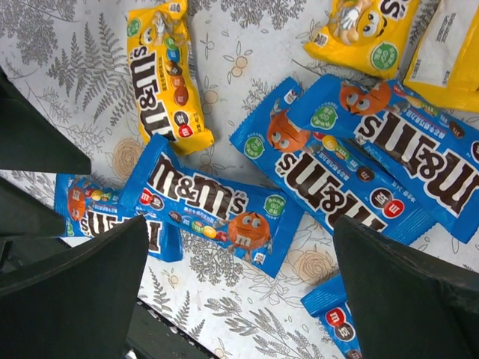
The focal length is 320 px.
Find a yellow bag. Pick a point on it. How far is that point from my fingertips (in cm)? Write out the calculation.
Where the fingertips would meet: at (240, 223), depth ≈ 14.9 cm
Yellow bag: at (161, 75), depth ≈ 24.3 cm
Forward = object depth - fingertip depth = 24.3 - 14.9 = 9.4 cm
Right of the fingertips ≈ -6.0 cm
Down from the fingertips ≈ -10.0 cm
Straight-line distance = sqrt(forward^2 + right^2 + down^2) = sqrt(9.4^2 + (-6.0)^2 + (-10.0)^2) = 15.0 cm
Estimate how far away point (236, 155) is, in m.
0.259
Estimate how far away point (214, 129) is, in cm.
26.5
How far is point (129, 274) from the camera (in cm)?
12.4
